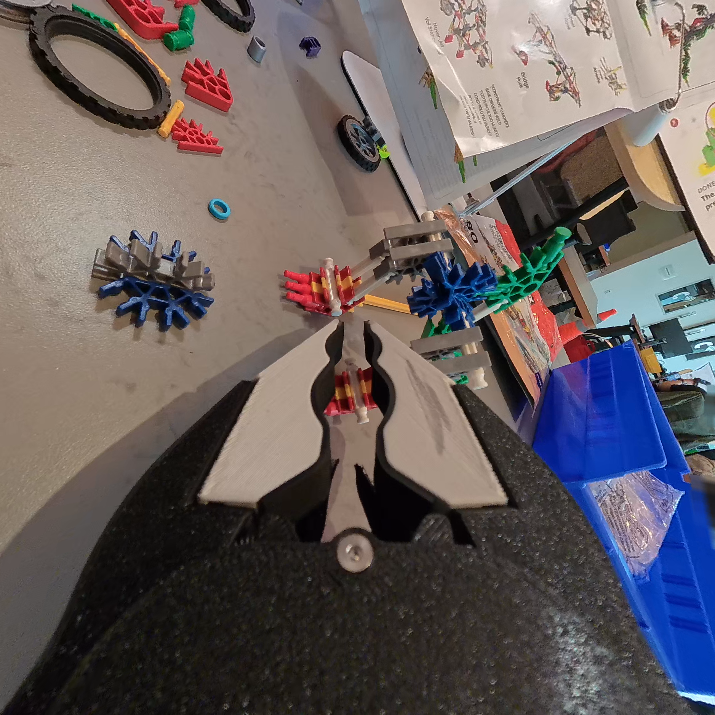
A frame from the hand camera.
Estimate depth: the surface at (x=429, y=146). It's about 9.6 in away.
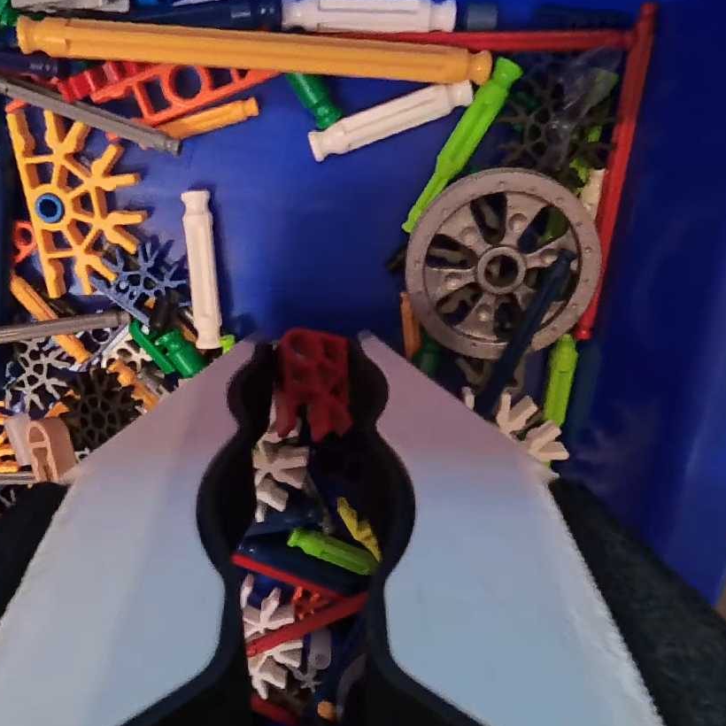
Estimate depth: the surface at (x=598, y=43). It's about 5.6 in away.
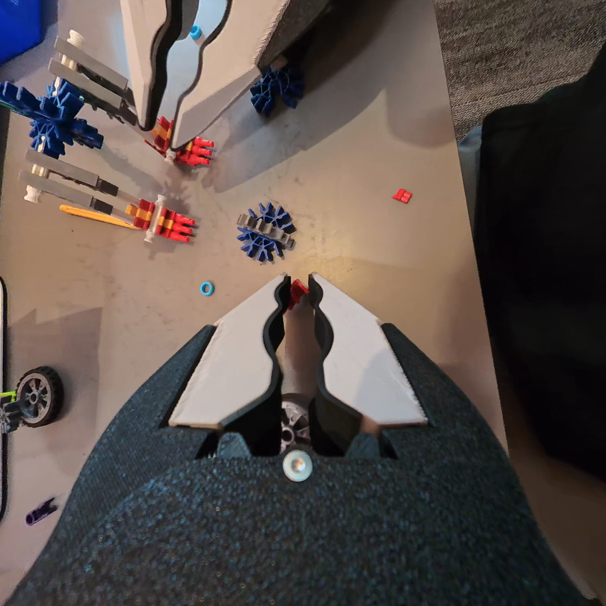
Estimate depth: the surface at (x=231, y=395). It's about 2.7 in away.
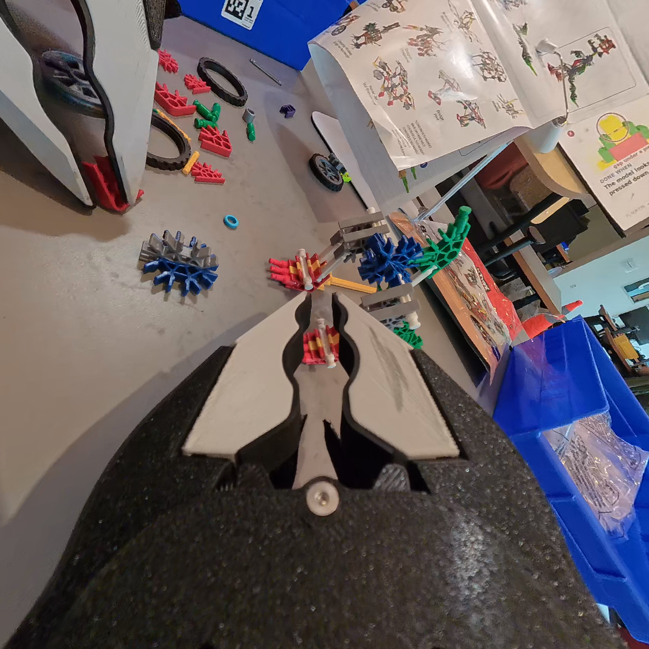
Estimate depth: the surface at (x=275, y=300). It's about 7.3 in away.
